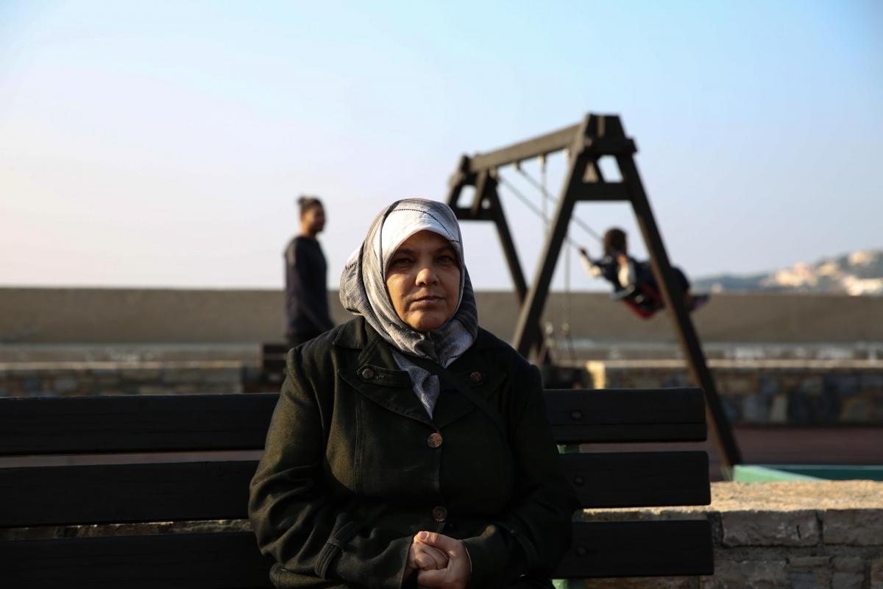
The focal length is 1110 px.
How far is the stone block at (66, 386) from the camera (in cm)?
1037.5
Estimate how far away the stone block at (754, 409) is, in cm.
1055.5
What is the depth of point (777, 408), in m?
10.547
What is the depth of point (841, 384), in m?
10.539
